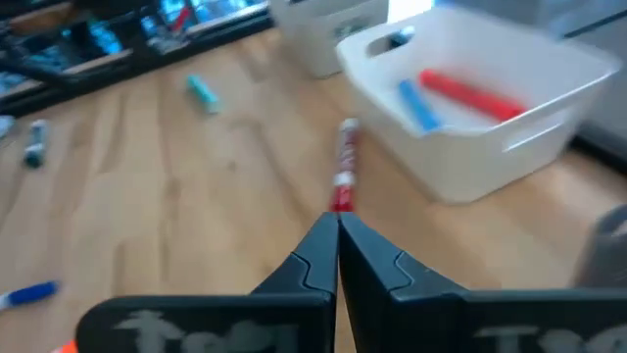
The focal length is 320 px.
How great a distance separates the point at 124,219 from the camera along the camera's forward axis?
1.064ft

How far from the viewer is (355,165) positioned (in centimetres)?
31.1

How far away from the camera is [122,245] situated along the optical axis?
0.983 feet

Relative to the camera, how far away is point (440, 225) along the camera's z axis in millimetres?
252

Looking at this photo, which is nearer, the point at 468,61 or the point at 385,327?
the point at 385,327

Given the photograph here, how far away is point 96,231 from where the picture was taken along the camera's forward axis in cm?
31.9

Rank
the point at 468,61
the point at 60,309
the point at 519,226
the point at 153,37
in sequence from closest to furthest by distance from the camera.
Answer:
the point at 519,226 → the point at 60,309 → the point at 468,61 → the point at 153,37

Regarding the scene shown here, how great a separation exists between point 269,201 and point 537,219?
220 mm

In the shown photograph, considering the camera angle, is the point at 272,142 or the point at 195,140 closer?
the point at 272,142

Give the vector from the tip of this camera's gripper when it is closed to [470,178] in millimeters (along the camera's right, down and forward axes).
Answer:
(108, -15, 128)

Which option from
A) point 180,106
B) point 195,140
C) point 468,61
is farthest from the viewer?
point 180,106

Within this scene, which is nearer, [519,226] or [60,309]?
[519,226]

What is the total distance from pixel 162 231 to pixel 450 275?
0.828 ft

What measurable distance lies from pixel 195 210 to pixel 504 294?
0.310 meters

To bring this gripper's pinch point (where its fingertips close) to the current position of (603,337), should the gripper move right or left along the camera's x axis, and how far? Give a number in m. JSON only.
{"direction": "right", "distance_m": 0.023}

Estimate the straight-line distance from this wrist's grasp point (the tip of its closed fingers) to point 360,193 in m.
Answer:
0.185

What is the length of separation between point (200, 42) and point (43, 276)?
0.470 metres

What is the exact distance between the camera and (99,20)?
0.527 metres

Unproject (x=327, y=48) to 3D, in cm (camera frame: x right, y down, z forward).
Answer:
(2.1, -16.6, 42.1)

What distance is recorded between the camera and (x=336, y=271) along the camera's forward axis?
0.224 feet

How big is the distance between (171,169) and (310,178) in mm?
169

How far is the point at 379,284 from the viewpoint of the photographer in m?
0.064

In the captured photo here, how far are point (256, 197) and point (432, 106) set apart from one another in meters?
0.213

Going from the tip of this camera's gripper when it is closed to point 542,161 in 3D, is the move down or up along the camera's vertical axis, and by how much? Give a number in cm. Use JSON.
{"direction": "up", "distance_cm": 2.9}

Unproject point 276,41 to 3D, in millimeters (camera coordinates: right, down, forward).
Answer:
(-63, -241, 579)

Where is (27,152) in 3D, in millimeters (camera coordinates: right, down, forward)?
(-386, -30, 430)

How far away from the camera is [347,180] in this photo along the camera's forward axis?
28.4cm
